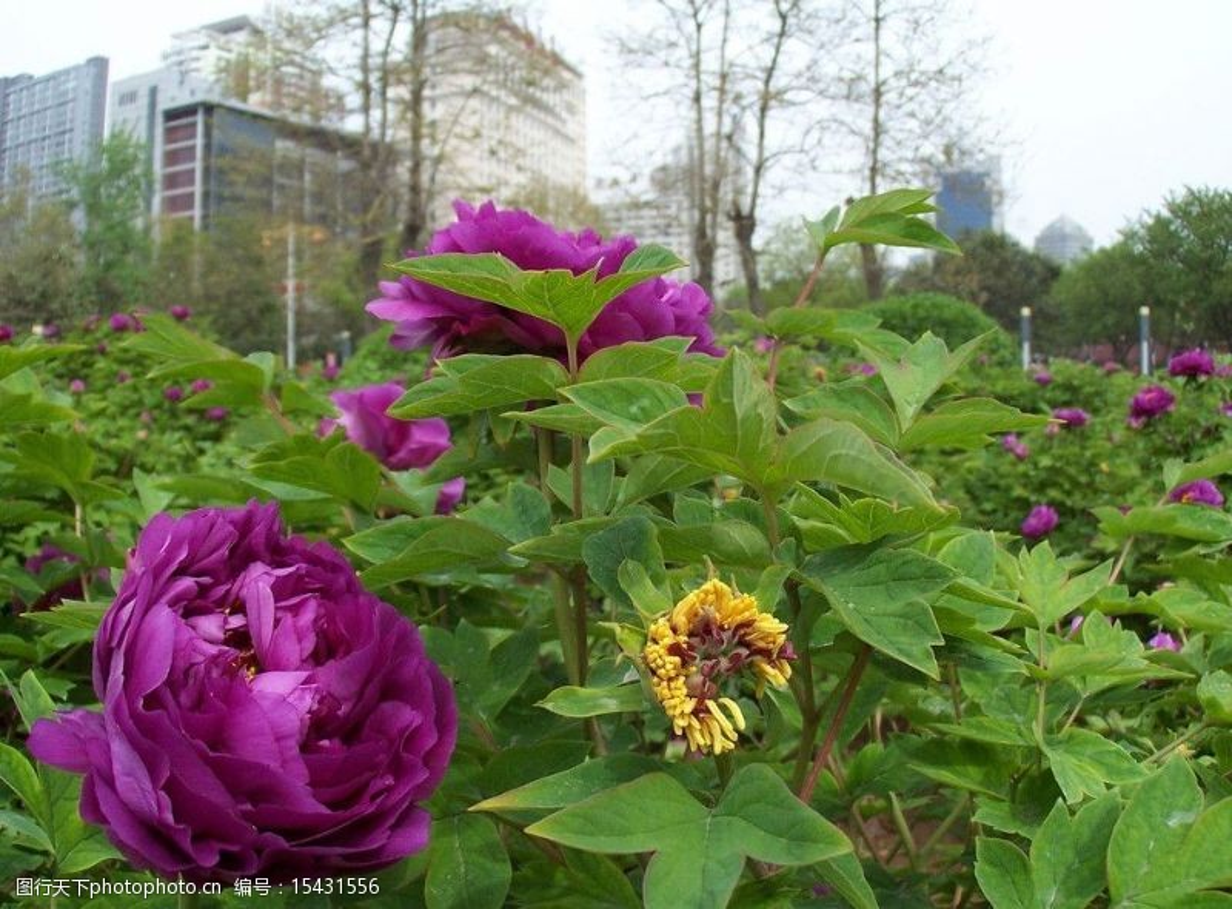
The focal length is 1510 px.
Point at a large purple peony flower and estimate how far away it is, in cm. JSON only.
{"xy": [254, 709], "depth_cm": 62.9}
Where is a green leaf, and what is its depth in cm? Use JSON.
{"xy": [539, 287], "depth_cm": 68.5}
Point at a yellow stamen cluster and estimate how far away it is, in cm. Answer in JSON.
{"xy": [706, 658], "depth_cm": 59.6}
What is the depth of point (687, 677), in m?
0.589
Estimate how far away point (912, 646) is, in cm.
61.7
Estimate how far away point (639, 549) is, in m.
0.645
